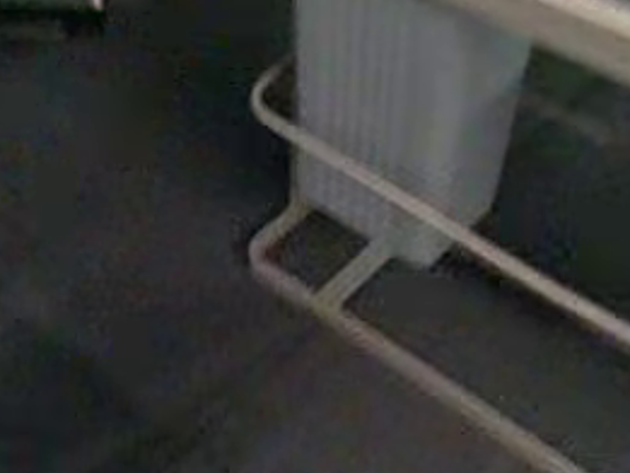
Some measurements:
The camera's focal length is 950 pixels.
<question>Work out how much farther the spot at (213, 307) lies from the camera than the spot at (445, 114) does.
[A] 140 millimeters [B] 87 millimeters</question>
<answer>B</answer>
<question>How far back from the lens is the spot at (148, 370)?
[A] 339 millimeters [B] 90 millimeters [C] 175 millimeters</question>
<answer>A</answer>
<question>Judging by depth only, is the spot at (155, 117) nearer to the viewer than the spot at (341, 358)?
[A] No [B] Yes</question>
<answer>A</answer>
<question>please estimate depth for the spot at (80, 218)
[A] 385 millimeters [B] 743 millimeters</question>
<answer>A</answer>
